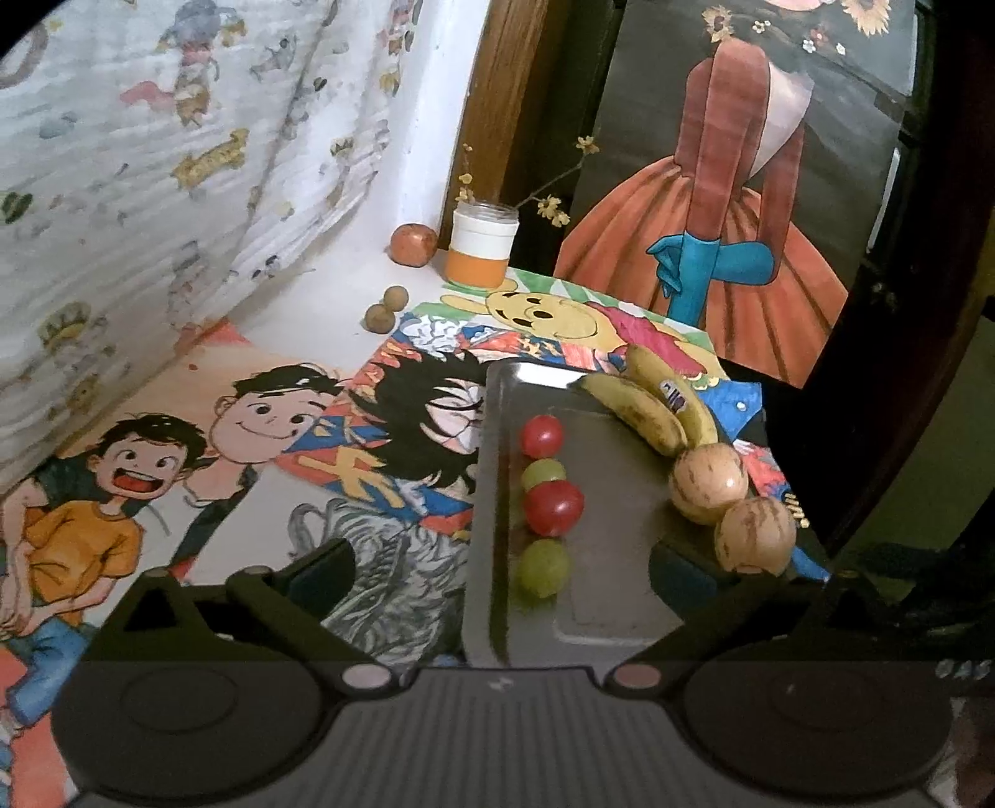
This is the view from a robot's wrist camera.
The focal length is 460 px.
From the viewpoint of this photo, the reddish apple seen at (x=414, y=244) is 56.8 cm away.
From the viewpoint of this photo, the red tomato seen at (x=554, y=507) is 23.7 cm away.
In reality, the green grape seen at (x=545, y=567) is 2.4 cm wide.
To grasp the red tomato seen at (x=554, y=507), the gripper must open about 3.2 cm.
Between the green grape seen at (x=545, y=567) and the metal tray seen at (x=492, y=436), the more distant from the lens is the metal tray.
The printed cloth seen at (x=156, y=156) is at a depth of 16.8 cm.
